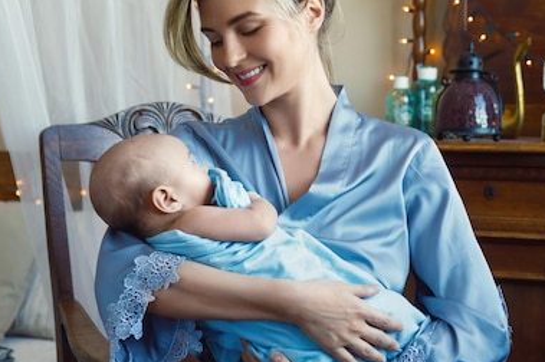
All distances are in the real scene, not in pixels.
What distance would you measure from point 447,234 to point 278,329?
0.30 metres

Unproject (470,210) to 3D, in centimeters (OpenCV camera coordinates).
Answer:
(47, 7, 222)

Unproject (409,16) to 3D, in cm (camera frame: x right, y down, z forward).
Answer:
(38, -46, 267)

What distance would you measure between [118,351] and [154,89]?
1249 millimetres

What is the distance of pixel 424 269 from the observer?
137 cm

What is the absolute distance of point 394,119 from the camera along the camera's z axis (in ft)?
8.30

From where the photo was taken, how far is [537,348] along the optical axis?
2188 millimetres

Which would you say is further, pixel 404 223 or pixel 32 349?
pixel 32 349

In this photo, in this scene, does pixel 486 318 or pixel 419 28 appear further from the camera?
pixel 419 28

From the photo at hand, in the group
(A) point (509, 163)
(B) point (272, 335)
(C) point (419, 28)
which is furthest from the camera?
(C) point (419, 28)

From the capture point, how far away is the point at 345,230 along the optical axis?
1.34 meters

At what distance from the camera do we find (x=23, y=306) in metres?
2.61

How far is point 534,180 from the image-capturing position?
2144 millimetres

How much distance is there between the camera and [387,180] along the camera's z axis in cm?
138

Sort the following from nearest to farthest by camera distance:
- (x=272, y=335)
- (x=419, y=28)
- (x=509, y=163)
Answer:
(x=272, y=335)
(x=509, y=163)
(x=419, y=28)

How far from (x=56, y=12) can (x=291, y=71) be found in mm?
1072

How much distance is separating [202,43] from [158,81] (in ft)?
0.51

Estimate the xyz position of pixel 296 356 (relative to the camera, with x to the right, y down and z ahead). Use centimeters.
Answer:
(3, 23, 123)

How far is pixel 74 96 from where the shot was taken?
2.31m

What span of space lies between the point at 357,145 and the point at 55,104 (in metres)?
1.10

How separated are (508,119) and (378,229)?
1.20 metres

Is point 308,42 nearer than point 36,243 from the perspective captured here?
Yes

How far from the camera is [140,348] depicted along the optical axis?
1295 millimetres
